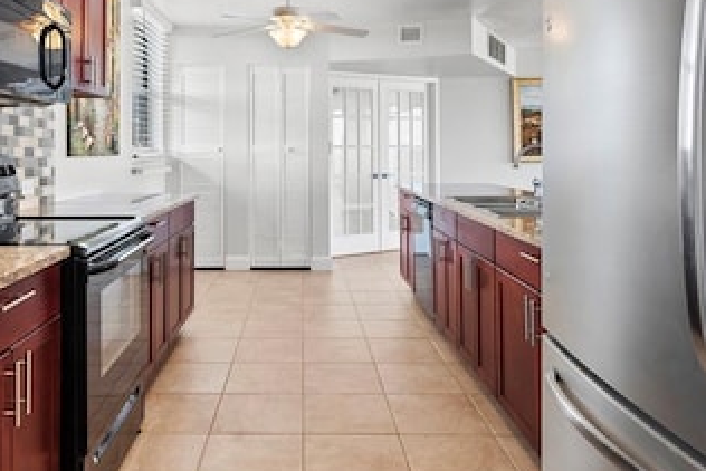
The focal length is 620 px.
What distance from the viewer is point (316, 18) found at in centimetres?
531

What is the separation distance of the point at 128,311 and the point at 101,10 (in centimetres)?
151

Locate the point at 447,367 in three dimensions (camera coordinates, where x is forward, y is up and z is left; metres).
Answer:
(3.58, -0.70, -0.50)

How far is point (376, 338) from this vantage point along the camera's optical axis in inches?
161

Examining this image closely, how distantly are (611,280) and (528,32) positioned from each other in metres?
5.73

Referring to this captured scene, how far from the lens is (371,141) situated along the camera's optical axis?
6857mm

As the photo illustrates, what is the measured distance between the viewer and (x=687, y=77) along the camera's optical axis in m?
1.00

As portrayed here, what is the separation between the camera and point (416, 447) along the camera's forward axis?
2650 millimetres

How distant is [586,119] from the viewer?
4.53 ft

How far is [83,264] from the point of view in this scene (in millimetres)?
1830

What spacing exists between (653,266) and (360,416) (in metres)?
1.96

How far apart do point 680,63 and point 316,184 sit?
519cm

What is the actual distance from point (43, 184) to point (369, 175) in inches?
170

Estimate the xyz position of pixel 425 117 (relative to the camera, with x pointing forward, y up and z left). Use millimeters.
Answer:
(7171, 1411, -822)

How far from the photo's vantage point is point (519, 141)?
25.2 feet

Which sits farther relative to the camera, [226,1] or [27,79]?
[226,1]

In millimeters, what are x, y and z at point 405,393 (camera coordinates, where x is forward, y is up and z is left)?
(3191, -754, -240)

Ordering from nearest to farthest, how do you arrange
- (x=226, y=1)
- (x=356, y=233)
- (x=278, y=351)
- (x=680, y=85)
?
(x=680, y=85) < (x=278, y=351) < (x=226, y=1) < (x=356, y=233)

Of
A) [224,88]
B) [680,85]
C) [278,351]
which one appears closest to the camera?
[680,85]

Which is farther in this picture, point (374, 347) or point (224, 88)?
point (224, 88)

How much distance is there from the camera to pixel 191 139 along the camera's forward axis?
19.5ft

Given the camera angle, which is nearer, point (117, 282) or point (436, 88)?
point (117, 282)

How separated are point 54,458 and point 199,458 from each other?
2.35ft
